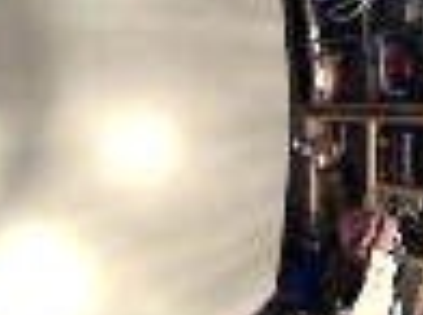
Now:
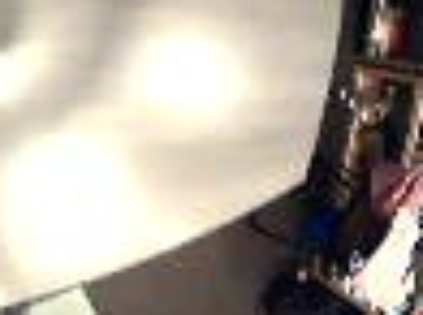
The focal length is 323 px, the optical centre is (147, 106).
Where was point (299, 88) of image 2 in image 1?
[258, 221]
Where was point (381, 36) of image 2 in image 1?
[324, 83]
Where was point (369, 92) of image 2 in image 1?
[321, 139]
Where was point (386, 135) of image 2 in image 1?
[345, 174]
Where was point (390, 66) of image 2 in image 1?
[338, 110]
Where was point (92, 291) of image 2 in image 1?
out of view
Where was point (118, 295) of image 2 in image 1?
out of view
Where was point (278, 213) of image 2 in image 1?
hidden
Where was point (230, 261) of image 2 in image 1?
out of view
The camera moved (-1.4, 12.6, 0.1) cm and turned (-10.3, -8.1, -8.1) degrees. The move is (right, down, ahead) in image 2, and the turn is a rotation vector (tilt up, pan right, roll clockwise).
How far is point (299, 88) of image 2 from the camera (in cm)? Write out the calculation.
In image 1: (258, 221)
Lens distortion: too large to triangulate
Depth by eye ~ 39.9 cm
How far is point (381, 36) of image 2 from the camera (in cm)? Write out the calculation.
In image 1: (324, 83)
Lens distortion: too large to triangulate
Depth by eye ~ 157.5 cm
